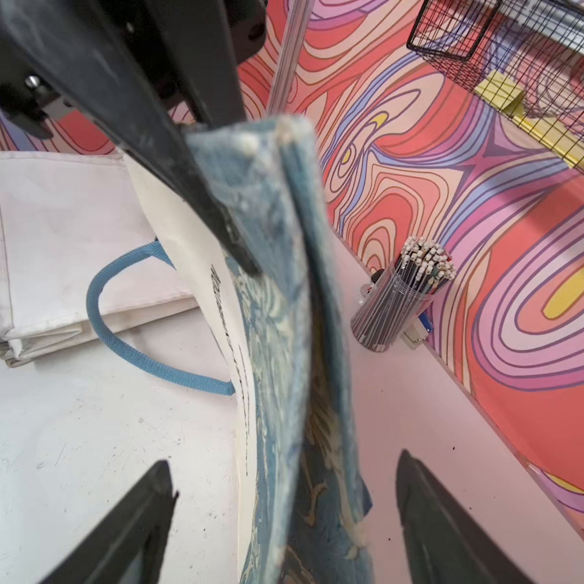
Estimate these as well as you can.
- How far must you still advance to be level with the pencil cup? (Unit: cm) Roughly is fine.
= 39
- You're trying to reach the pencil cup. Move left or right?
= right
